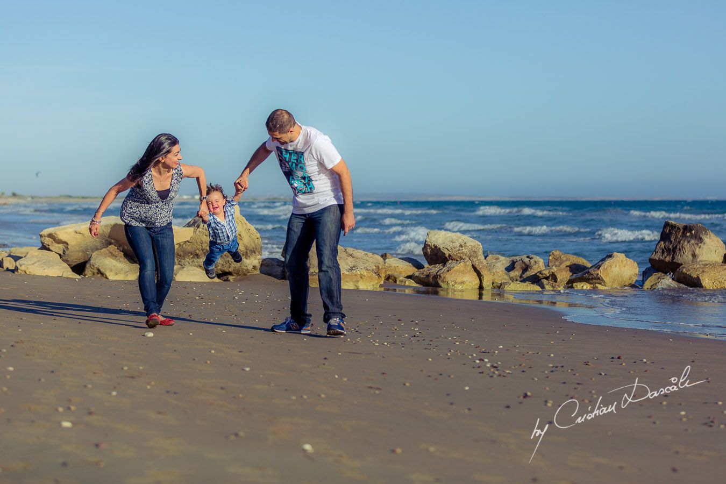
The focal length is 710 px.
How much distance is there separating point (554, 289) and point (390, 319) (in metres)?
5.60

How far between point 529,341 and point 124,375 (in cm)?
330

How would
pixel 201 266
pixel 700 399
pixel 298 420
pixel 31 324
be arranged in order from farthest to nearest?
pixel 201 266
pixel 31 324
pixel 700 399
pixel 298 420

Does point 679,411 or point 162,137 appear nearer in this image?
point 679,411

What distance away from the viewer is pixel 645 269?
14633 millimetres

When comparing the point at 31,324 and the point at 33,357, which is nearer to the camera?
the point at 33,357

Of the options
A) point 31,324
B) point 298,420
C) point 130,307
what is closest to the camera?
point 298,420

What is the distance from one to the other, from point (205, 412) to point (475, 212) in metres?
48.2

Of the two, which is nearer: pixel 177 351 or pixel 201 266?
pixel 177 351

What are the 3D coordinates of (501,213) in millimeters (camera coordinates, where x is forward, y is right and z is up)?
(48375, 9387, 1950)

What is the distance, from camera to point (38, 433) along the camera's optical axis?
2959 millimetres

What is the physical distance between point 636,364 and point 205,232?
26.0 ft

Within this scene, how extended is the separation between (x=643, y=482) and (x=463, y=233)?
2829 cm

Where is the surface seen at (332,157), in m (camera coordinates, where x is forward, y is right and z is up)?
(5.45, -0.23, 0.64)

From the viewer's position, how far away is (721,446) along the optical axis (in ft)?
10.6

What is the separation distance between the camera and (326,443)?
3.03 metres

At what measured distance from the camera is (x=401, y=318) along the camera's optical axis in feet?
23.6

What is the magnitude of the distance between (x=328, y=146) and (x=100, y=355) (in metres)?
2.22

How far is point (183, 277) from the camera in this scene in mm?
10469

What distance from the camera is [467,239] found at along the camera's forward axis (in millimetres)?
13531

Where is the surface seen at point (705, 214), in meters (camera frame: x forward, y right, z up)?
(46.12, 22.12, 1.76)

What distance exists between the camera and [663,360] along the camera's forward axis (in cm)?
520

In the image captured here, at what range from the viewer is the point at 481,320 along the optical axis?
7.31m
